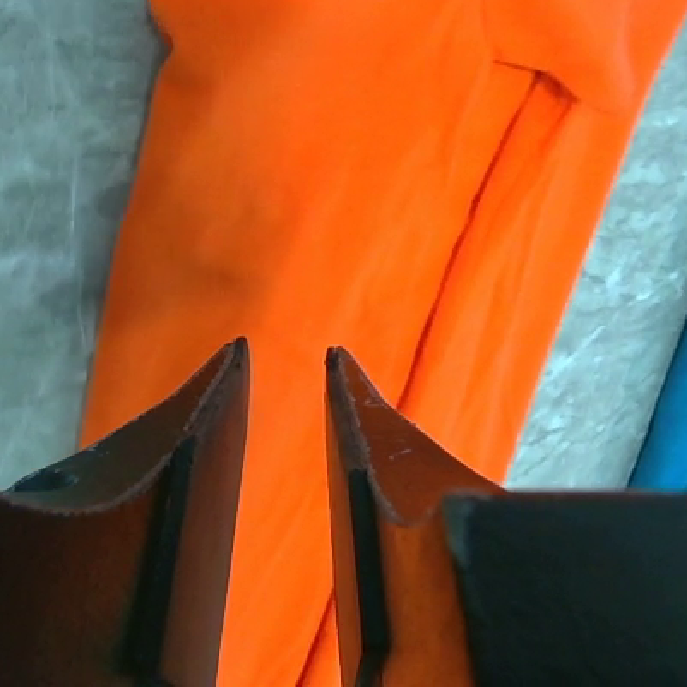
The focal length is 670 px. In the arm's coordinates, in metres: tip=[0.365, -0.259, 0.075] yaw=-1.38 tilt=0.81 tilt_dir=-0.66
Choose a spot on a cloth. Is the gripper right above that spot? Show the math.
Cloth: at (420, 48)
Spot straight below the gripper: (174, 285)
Offset right in the image ≈ 0.084 m
Offset up in the image ≈ 0.061 m
Image right, in the arm's axes = (cos(yaw), sin(yaw)) = (cos(-1.38), sin(-1.38)) = (0.190, -0.982)
Image up, in the arm's axes = (-sin(yaw), cos(yaw)) = (0.982, 0.190)
Move = offset right × image right + offset up × image up = 0.084 × (0.190, -0.982) + 0.061 × (0.982, 0.190) = (0.076, -0.071) m
Target = tip + move = (0.365, -0.259) + (0.076, -0.071) = (0.441, -0.330) m
Length of the move = √(0.076² + (-0.071)²) = 0.104 m
Lined up (within 0.02 m)? 0.104 ≥ 0.02, so no
